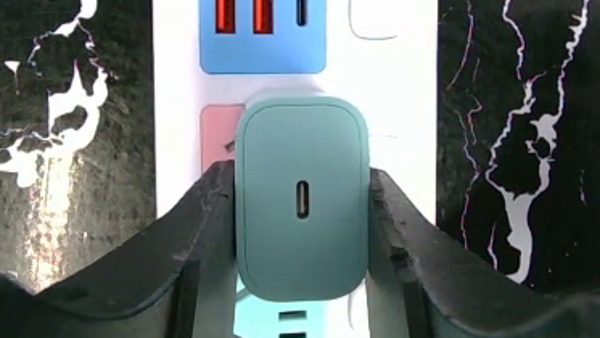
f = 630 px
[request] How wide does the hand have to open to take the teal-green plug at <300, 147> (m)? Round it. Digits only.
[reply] 0.03
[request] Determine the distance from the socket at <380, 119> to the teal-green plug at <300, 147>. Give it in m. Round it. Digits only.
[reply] 0.05
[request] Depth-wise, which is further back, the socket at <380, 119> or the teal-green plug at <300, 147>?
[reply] socket
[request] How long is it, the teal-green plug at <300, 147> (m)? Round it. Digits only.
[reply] 0.04
